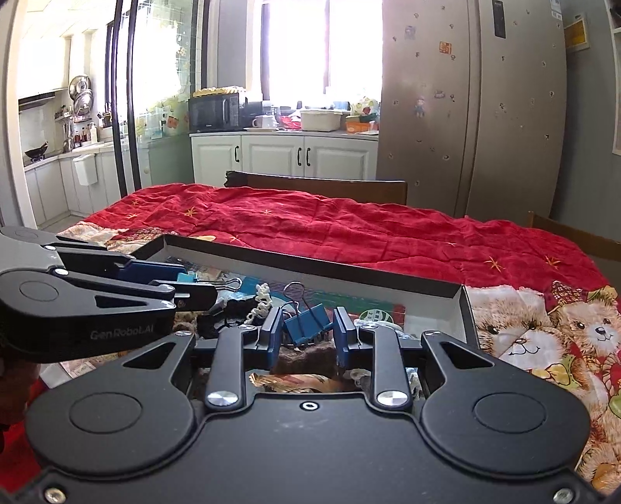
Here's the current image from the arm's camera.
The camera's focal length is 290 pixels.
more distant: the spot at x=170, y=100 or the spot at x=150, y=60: the spot at x=170, y=100
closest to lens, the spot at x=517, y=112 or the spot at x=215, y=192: the spot at x=215, y=192
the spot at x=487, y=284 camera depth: 28.3 cm
